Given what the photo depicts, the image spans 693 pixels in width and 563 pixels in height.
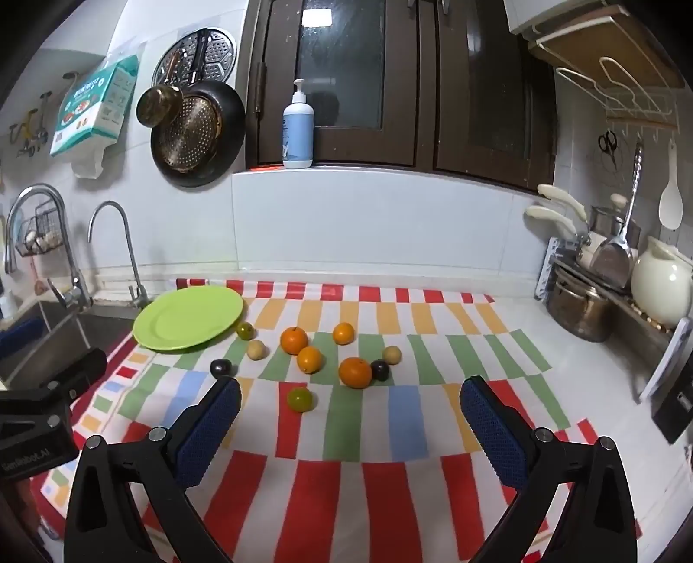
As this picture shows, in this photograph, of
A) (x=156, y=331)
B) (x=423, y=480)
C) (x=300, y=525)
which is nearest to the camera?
(x=300, y=525)

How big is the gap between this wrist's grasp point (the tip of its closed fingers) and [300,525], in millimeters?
162

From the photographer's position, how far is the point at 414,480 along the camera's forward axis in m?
0.203

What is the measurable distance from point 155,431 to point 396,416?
0.858 feet

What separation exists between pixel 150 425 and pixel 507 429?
342 mm

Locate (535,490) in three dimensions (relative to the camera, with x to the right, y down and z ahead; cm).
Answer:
(4.6, 4.8, 4.1)

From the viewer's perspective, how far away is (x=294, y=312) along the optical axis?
47.5cm

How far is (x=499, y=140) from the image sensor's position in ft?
1.562

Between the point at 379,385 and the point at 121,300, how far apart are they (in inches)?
25.14

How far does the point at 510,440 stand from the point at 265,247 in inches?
20.75

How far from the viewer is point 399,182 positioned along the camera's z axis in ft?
1.530

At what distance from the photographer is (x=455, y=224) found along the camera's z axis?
0.506m

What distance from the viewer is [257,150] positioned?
19.05 inches

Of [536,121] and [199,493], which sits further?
[536,121]

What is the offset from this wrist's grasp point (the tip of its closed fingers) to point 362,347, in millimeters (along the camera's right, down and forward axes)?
(17, 38, 263)

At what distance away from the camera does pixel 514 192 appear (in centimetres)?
48.1

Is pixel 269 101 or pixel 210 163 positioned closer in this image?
pixel 210 163

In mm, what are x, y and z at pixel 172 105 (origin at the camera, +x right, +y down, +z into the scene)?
(-325, -352, 307)

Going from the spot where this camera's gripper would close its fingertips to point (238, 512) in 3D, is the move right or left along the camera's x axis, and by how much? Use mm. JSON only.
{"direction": "left", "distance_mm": 99}

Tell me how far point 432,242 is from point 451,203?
8.9 centimetres

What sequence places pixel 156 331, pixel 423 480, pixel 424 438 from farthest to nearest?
pixel 156 331
pixel 424 438
pixel 423 480

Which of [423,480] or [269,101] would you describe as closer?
[423,480]

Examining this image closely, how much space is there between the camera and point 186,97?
1.041 feet

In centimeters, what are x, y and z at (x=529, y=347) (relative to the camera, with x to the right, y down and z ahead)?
(30.7, 8.6, 37.8)

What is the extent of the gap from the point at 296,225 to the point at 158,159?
13.11 inches

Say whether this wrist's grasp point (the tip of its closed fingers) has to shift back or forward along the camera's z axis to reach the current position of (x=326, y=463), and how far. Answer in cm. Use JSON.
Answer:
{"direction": "forward", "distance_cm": 9.2}

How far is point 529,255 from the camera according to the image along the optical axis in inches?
21.16
